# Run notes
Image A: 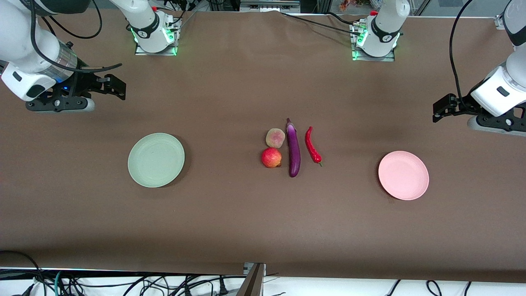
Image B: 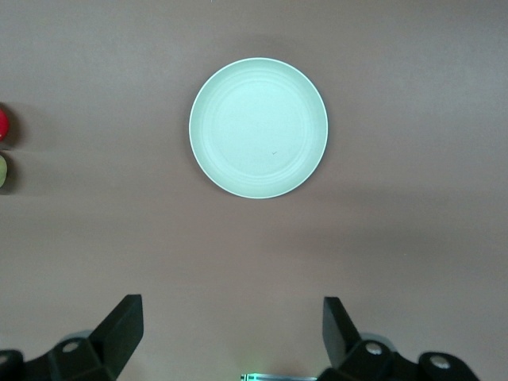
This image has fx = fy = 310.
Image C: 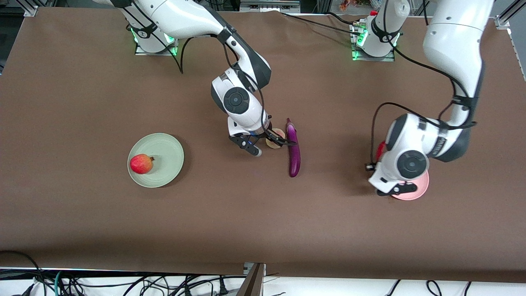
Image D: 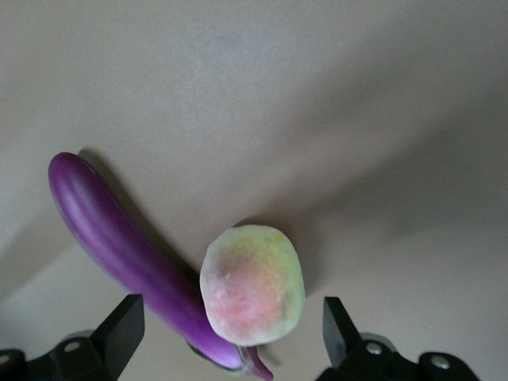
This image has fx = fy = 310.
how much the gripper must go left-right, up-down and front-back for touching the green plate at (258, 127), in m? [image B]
Right: 0.018 m, up: 0.126 m and forward: 0.367 m.
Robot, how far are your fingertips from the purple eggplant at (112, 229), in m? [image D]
0.106 m.
